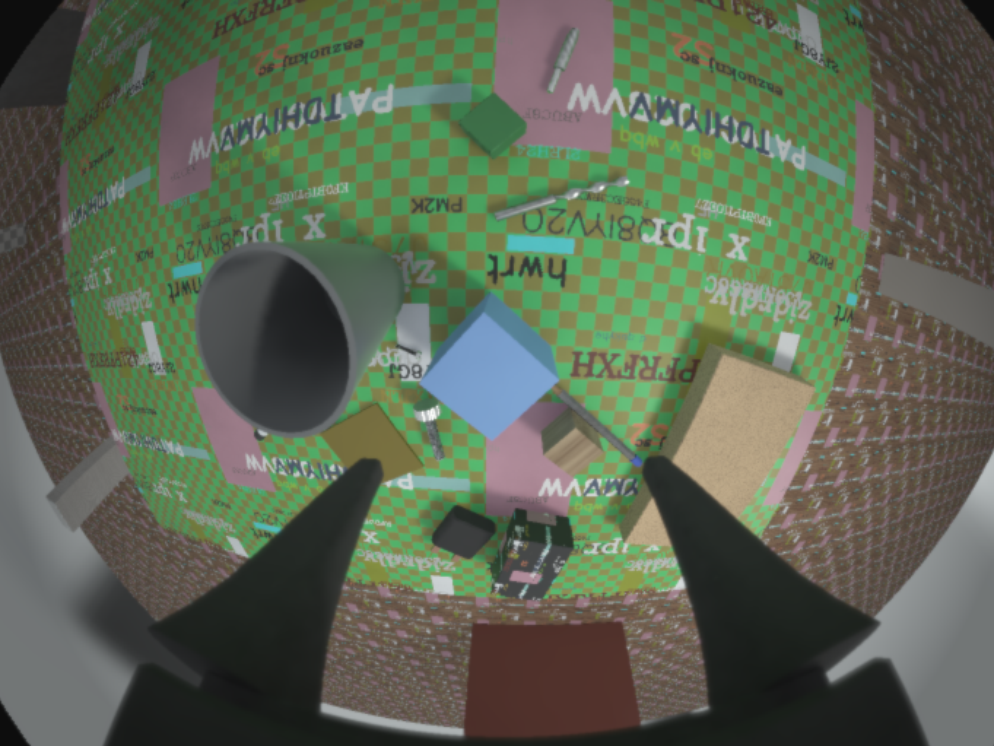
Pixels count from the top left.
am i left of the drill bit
yes
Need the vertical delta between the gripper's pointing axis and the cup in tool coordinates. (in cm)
up: 0.9
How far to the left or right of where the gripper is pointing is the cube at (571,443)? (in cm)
right: 3.9
